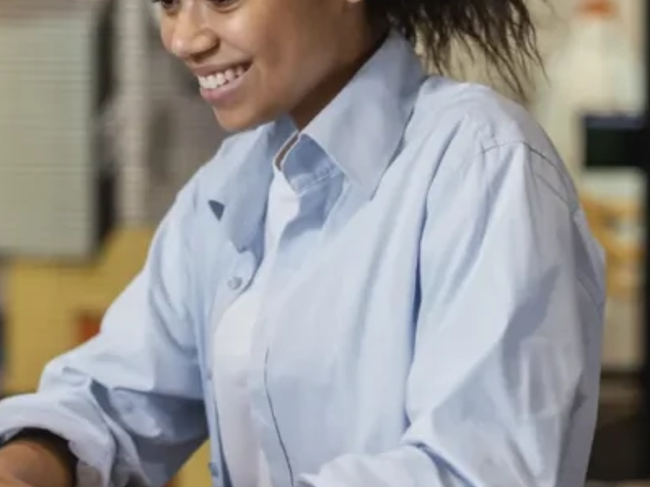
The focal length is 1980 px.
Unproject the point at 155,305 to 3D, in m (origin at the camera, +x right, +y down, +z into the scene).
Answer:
(-0.15, 0.05, 1.74)

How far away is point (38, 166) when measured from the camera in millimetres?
5098

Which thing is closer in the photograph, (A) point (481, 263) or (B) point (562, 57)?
(A) point (481, 263)

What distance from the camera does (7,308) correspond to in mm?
5094

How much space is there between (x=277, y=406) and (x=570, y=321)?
0.89ft

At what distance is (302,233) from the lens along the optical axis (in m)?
1.58

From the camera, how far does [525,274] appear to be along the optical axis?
138 centimetres

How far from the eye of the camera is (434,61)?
1.71 m

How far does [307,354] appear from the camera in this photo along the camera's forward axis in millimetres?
1519

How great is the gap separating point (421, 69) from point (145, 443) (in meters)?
0.40

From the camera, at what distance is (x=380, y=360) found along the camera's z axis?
1486mm

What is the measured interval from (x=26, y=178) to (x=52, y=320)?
38cm

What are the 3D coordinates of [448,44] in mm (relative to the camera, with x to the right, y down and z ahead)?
(106, -171, 1705)

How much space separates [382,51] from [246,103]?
0.12 metres

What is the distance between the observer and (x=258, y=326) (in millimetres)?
1563

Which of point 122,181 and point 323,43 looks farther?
point 122,181

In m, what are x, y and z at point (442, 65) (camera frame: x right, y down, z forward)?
(0.10, -0.15, 1.71)

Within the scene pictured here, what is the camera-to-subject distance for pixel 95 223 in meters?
5.15

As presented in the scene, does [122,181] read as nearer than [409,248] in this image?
No

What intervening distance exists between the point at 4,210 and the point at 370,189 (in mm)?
3647

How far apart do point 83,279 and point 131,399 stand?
3.44m
